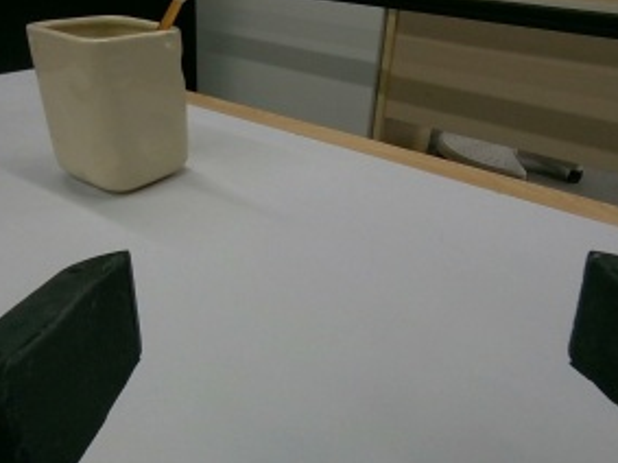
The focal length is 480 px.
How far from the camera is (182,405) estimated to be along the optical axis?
194mm

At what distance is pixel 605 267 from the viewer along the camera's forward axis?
77mm

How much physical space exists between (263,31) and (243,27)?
0.085 meters

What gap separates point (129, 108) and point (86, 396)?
0.913 ft

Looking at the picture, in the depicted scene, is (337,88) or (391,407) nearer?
(391,407)

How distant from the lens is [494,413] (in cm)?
19.9

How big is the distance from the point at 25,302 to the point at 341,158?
1.240ft

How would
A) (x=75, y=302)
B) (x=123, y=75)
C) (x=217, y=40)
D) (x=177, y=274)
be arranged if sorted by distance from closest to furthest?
1. (x=75, y=302)
2. (x=177, y=274)
3. (x=123, y=75)
4. (x=217, y=40)

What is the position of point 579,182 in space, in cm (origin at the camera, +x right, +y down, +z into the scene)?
(112.9, -20.5, 196.8)

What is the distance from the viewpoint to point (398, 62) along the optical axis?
1451 mm

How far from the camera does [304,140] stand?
471 mm

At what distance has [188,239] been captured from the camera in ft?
0.992

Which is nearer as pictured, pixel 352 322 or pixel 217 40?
pixel 352 322

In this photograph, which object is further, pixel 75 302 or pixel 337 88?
pixel 337 88

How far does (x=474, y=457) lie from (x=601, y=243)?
8.55 inches

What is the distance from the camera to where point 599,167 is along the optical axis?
1.272 m

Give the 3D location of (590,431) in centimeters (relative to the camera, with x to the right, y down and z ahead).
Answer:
(11.7, 8.3, 19.4)

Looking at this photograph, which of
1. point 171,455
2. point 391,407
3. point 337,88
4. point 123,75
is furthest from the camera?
point 337,88

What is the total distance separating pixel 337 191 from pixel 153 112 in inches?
5.79

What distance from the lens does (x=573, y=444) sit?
0.617 feet

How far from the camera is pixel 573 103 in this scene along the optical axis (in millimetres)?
1238

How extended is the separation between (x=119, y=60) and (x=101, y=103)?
3.0 cm

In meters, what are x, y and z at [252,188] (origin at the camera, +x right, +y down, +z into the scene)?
(-0.044, -0.033, 0.370)
